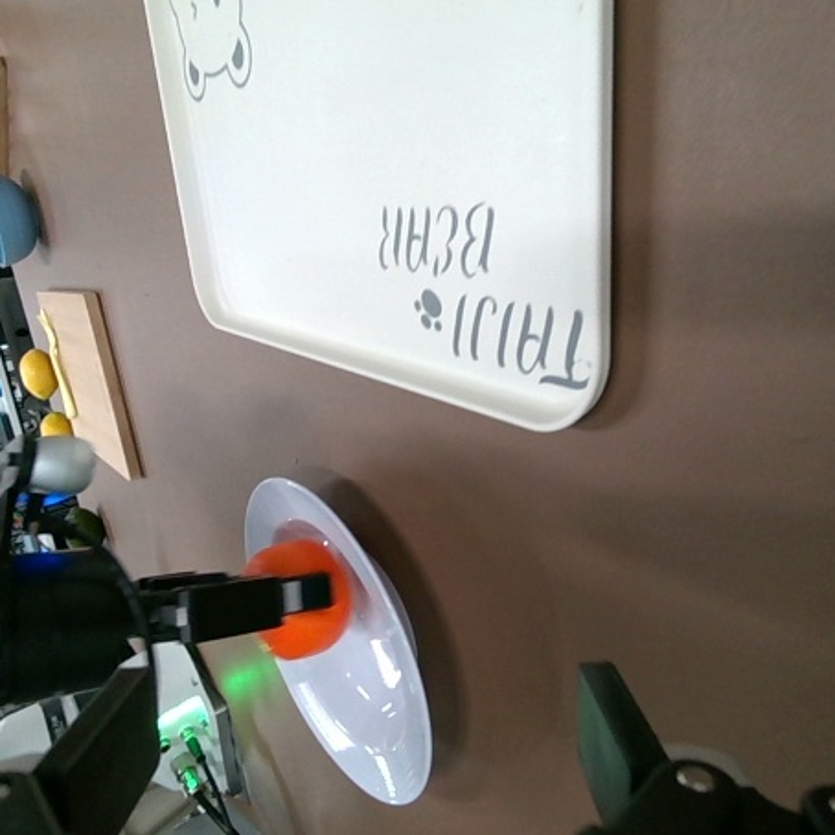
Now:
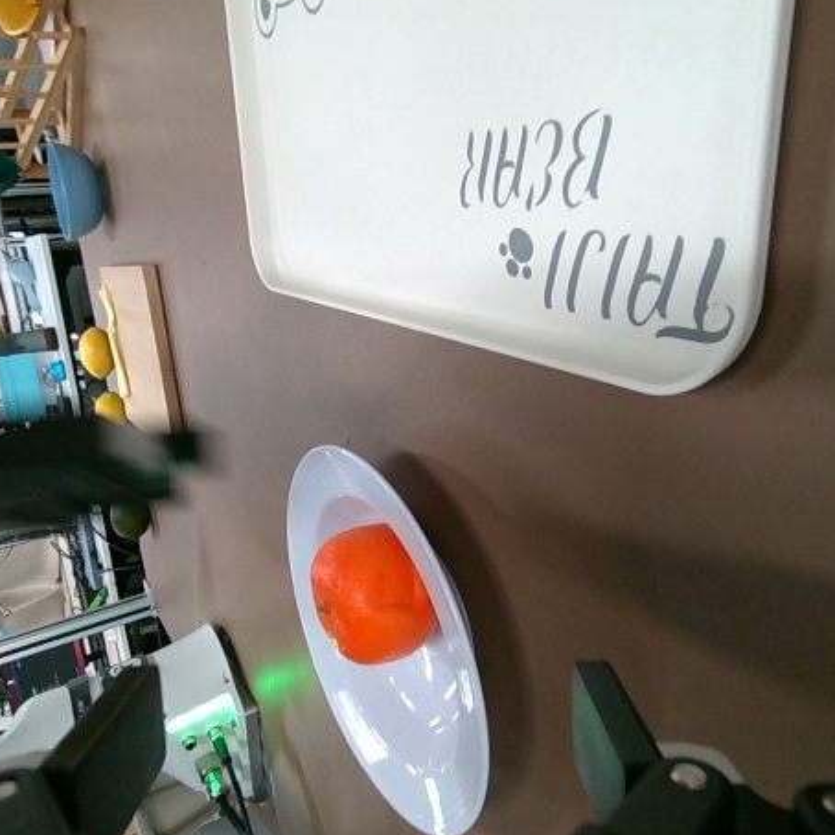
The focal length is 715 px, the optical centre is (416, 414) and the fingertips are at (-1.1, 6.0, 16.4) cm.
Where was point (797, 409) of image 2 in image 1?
[640, 442]
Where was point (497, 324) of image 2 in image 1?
[416, 367]
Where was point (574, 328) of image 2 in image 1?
[478, 373]
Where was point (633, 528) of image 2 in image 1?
[533, 540]
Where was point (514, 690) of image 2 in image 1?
[450, 677]
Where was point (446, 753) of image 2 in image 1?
[397, 733]
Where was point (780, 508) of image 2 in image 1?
[635, 520]
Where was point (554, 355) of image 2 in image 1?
[463, 396]
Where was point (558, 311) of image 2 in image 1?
[464, 359]
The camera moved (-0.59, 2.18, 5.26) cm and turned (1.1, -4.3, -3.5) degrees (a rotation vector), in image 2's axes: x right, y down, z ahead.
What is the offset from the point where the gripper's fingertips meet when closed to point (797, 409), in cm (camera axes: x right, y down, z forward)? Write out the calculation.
Same point in image 1: (640, 442)
Lens distortion: small
Corrected for the turn = (640, 442) rotated by (-1.1, 4.3, 3.5) degrees = (698, 472)
Parallax in x = 698 - 797 = -99 px
Pixels from centre = 698 - 416 = 282 px
Depth = (focal length * move right - pixels from centre * move ahead) / parallax = (715 * (-0.59) - 282 * 5.26) / (-99) = (-421.85 - 1483.32) / (-99) = -1905.17 / (-99) = 19.2 cm
Right of the camera = (x - centre x) * depth / focal length = (797 - 416) * 19.2 / 715 = 10.2 cm
Down from the camera = (y - centre y) * depth / focal length = (409 - 414) * 19.2 / 715 = -0.1 cm
Offset = (right, down, depth) - fingertips = (10.2, -0.1, 19.2) - (-1.1, 6.0, 16.4) = (11.3, -6.1, 2.8) cm
Would closing now pinch that exact spot? no
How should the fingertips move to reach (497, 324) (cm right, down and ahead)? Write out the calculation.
Same point in image 1: (416, 367)
Lens distortion: small
Corrected for the turn = (416, 367) rotated by (-1.1, 4.3, 3.5) degrees = (472, 382)
Parallax in y = 382 - 324 = 58 px
Pixels from centre = 382 - 414 = -32 px
Depth = (focal length * move down - pixels from centre * move ahead) / parallax = (715 * 2.18 - (-32) * 5.26) / 58 = (1558.7 - (-168.32)) / 58 = 1727.02 / 58 = 29.8 cm
Right of the camera = (x - centre x) * depth / focal length = (497 - 416) * 29.8 / 715 = 3.4 cm
Down from the camera = (y - centre y) * depth / focal length = (324 - 414) * 29.8 / 715 = -3.8 cm
Offset = (right, down, depth) - fingertips = (3.4, -3.8, 29.8) - (-1.1, 6.0, 16.4) = (4.5, -9.8, 13.4) cm
Would closing now pinch that exact spot? no
